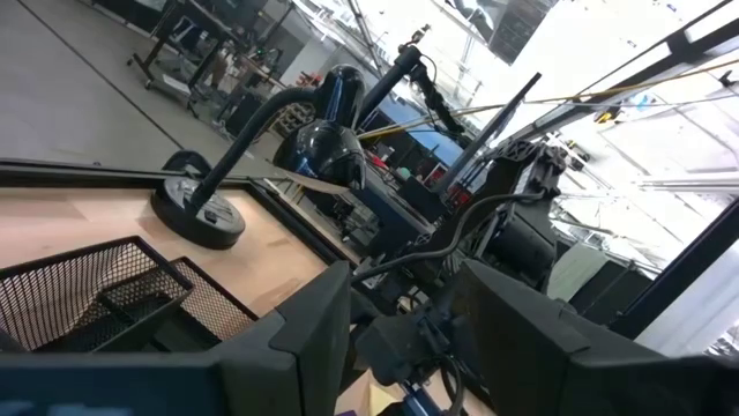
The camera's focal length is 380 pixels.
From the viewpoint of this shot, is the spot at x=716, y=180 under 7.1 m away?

Yep

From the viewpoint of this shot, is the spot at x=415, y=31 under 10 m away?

Yep

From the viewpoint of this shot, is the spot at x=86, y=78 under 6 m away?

Yep

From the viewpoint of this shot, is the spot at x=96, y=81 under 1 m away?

Nope

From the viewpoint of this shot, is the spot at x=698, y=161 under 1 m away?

Nope

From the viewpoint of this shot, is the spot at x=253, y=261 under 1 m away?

Yep

